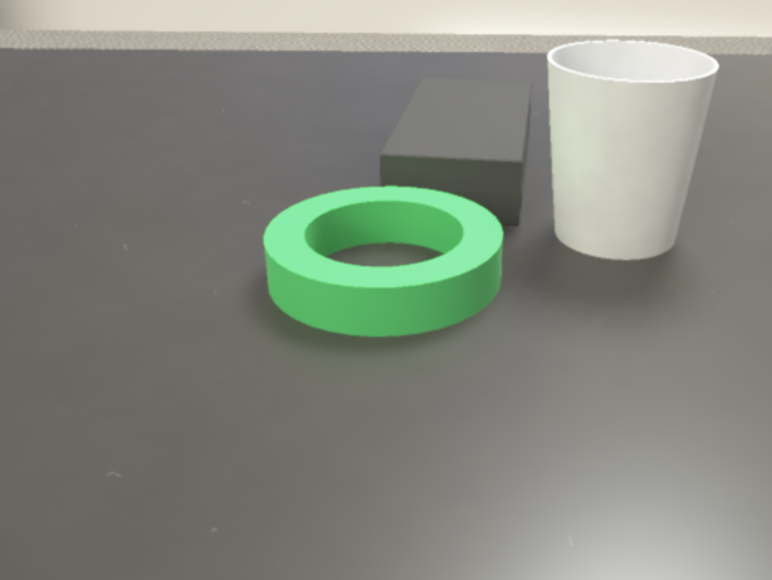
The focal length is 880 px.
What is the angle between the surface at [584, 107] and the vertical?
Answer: Roughly 5°
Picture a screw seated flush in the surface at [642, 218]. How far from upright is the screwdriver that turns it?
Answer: Roughly 84°
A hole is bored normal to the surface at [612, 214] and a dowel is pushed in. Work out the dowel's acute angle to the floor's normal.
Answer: Roughly 84°
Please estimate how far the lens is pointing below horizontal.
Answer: Roughly 29°
